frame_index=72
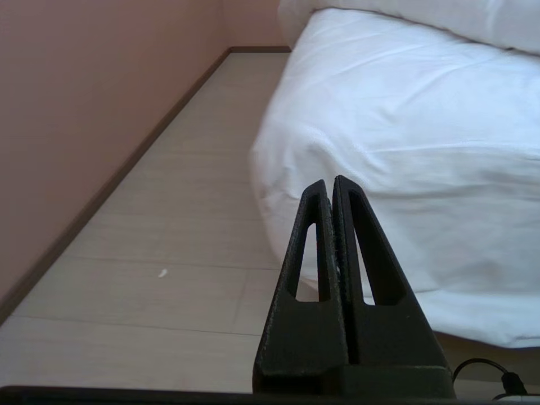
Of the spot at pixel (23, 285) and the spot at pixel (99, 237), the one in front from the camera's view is the spot at pixel (23, 285).
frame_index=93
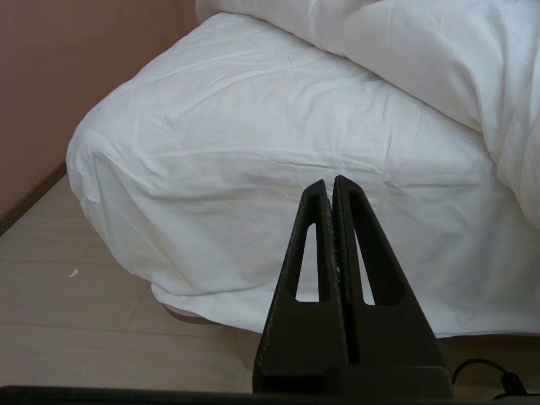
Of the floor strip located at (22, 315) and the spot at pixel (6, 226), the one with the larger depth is the spot at pixel (6, 226).
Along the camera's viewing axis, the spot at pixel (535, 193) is 300 mm out.
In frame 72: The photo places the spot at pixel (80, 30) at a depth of 1163 mm.
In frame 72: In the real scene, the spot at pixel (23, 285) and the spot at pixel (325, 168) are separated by 927 mm, point to point.
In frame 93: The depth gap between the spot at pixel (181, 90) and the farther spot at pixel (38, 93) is 864 mm.
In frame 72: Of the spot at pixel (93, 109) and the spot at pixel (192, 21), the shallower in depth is the spot at pixel (93, 109).
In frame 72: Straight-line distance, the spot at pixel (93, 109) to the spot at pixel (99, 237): 419 mm.
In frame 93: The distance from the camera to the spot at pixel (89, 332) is 888 mm.
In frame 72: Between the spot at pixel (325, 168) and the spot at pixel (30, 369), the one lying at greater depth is the spot at pixel (30, 369).
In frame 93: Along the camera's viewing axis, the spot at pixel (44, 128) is 1379 mm out.
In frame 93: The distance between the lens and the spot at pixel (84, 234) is 1165 mm.
